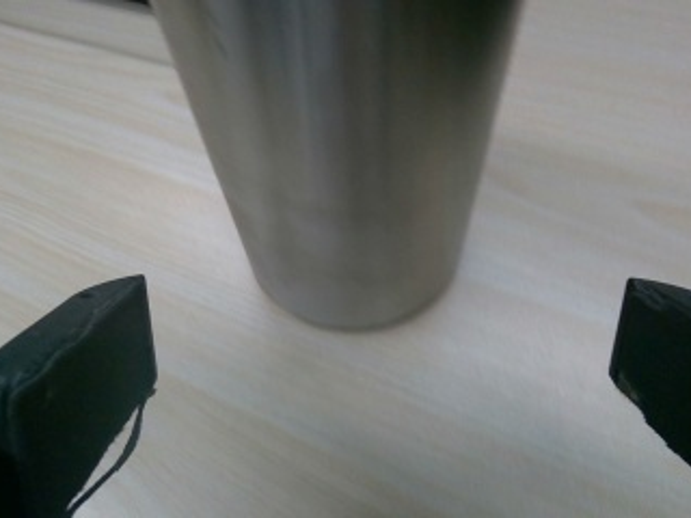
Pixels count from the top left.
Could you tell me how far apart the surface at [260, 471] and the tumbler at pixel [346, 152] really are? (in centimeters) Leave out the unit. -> 10.2
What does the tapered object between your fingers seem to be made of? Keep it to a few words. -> Brushed metal, probably stainless steel
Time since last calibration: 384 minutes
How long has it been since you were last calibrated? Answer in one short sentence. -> It has been 384 minutes since my last calibration.
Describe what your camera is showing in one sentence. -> A smooth silver metallic cylinder that narrows toward its base stands on a pale wood-grain surface, with my two dark gripper fingers visible at the left and right edges.
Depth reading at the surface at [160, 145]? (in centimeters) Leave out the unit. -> 23.8
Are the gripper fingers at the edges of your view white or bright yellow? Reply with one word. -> Neither
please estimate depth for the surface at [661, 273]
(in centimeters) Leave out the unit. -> 17.8
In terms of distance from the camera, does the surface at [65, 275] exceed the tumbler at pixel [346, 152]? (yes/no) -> Yes.
